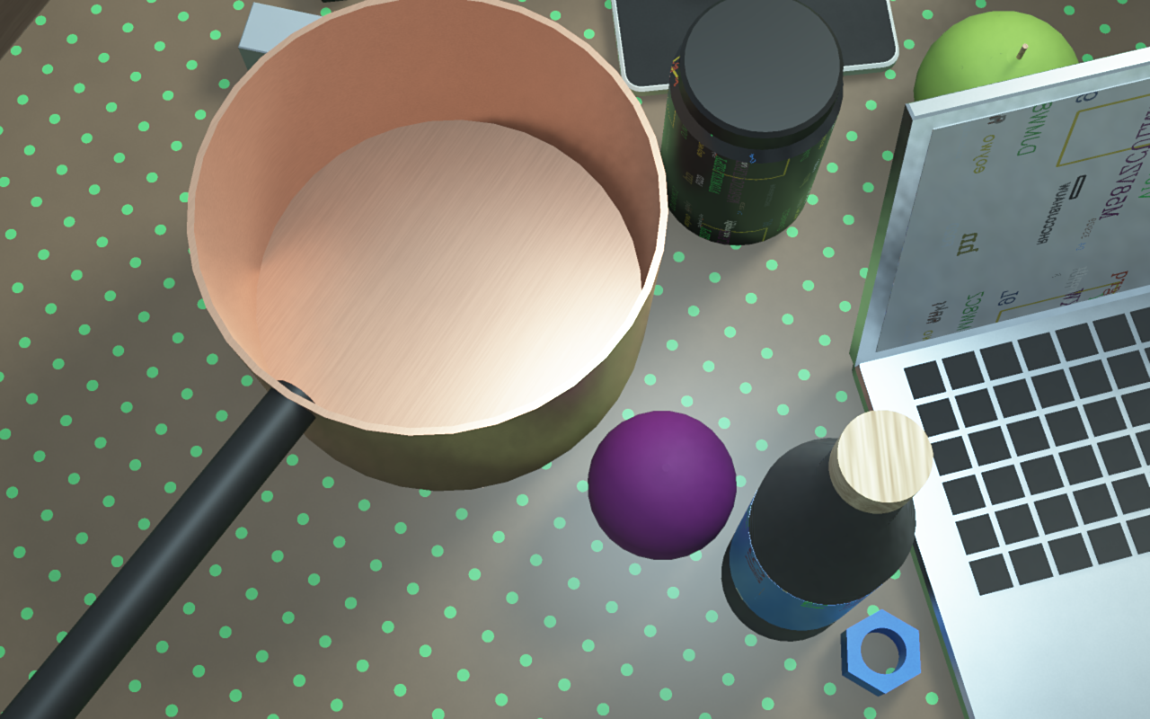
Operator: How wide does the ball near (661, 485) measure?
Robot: Roughly 6.5 cm.
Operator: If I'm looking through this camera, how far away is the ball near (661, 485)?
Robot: Roughly 63.3 cm.
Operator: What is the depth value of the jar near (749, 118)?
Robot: Roughly 62.5 cm.
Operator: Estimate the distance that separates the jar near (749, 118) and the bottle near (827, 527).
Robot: Roughly 19.4 cm.
